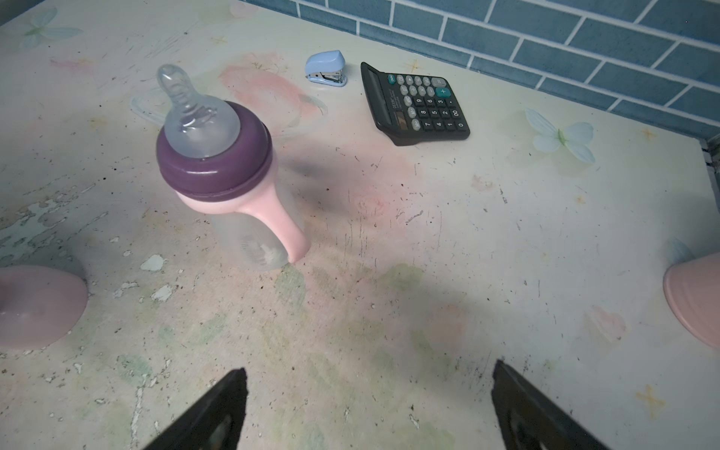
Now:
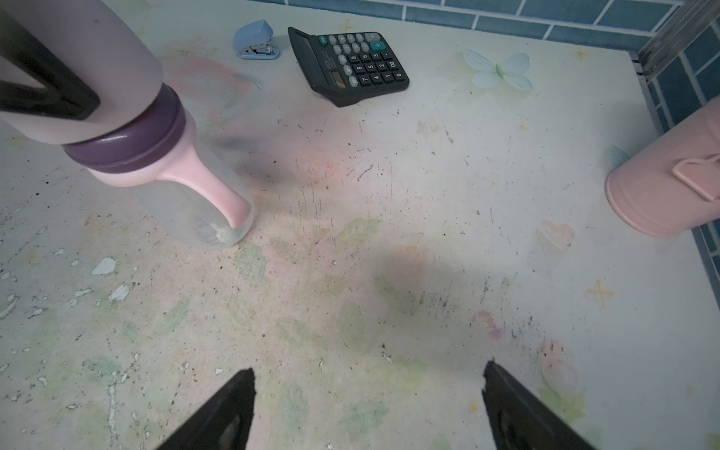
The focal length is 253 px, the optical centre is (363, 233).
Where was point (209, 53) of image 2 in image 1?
[279, 70]
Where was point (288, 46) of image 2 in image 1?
[357, 78]
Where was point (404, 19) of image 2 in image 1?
[469, 67]
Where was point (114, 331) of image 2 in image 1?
[152, 331]
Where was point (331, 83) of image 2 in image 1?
[395, 123]
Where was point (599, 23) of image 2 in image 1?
[670, 105]
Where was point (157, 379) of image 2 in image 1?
[184, 391]
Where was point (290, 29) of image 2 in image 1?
[363, 64]
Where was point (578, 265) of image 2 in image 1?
[627, 363]
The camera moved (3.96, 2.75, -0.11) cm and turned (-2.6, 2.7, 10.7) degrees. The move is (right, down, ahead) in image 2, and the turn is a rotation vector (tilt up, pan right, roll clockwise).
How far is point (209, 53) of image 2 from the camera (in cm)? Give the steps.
In image 1: (279, 70)
Lens distortion: small, but non-square pixels can throw off triangulation
Estimated depth: about 39.3 cm
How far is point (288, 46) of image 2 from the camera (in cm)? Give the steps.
In image 1: (357, 78)
Lens distortion: small, but non-square pixels can throw off triangulation
Estimated depth: about 40.2 cm
